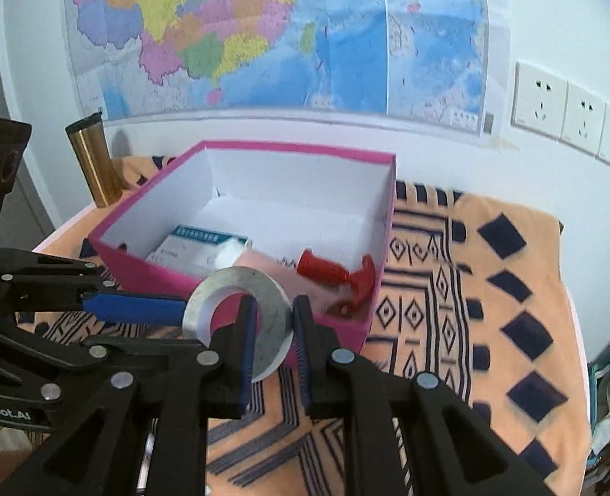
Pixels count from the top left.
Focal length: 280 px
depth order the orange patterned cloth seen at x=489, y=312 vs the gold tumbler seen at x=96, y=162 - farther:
the gold tumbler
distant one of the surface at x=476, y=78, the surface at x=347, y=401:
the surface at x=476, y=78
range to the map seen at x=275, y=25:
284 millimetres
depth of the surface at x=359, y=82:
308 millimetres
